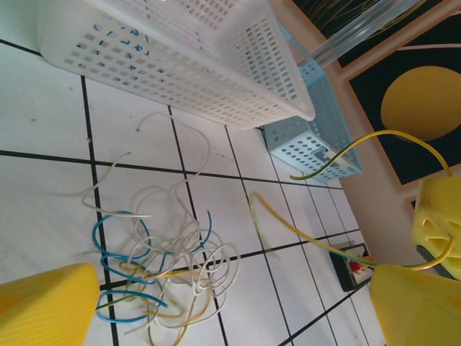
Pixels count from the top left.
From fingertips to the white basket at pixel (213,59), what's the distance? A rough figure will do. -> 19 centimeters.
How far must the arm move sideways so the gripper is aligned with the blue basket at pixel (303,143)? A rough figure will do. -> Right by 11 centimeters.
Estimate depth: the blue basket at pixel (303,143). A rough figure will do. -> 45 centimeters.
